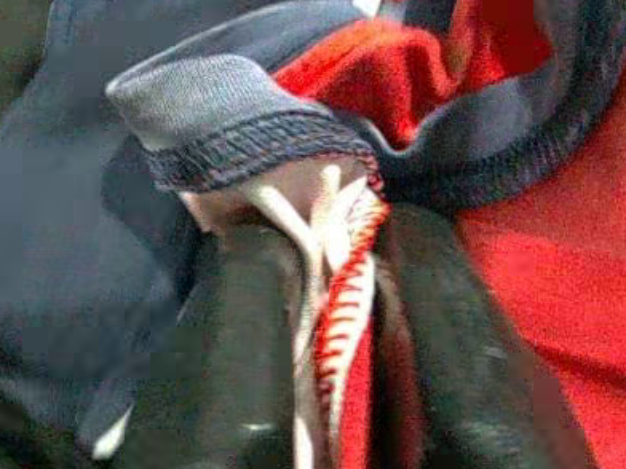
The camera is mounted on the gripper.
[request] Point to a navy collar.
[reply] [246, 112]
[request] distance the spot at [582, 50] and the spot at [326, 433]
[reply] 0.049 m.
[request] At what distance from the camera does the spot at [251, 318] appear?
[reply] 0.065 m.
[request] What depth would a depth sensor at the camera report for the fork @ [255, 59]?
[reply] Fork not visible.
